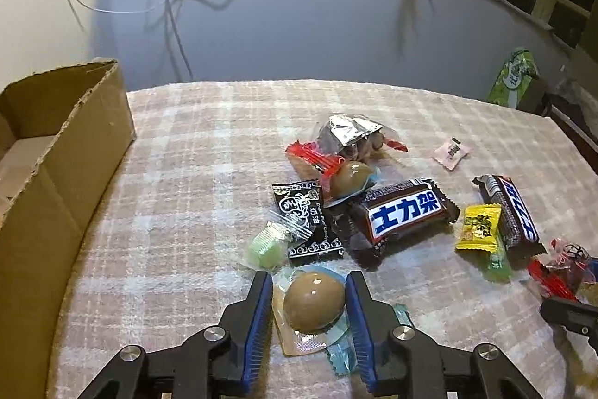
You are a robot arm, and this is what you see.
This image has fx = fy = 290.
width check, the green candy at x=264, y=251 vs 40 millimetres: is it wider
Yes or no? Answer: no
Depth estimate for the green candy at x=264, y=251, please. Use a full sentence. Answer: The green candy at x=264, y=251 lies at roughly 134 millimetres from the camera.
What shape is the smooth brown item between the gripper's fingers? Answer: It is a rounded oval, like an egg.
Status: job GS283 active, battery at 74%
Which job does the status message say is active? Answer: The active job is GS283.
how far away is the yellow candy at x=479, y=230 from the camera in this shot
Use a full sentence. Answer: The distance between the lens and the yellow candy at x=479, y=230 is 159 millimetres.
Depth to the tablecloth at x=204, y=158, please. Use a full sentence. Answer: The estimated depth of the tablecloth at x=204, y=158 from the camera is 181 millimetres.
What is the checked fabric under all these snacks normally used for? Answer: It is normally used to cover and protect a table.
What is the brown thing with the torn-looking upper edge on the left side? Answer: It is an open cardboard box.
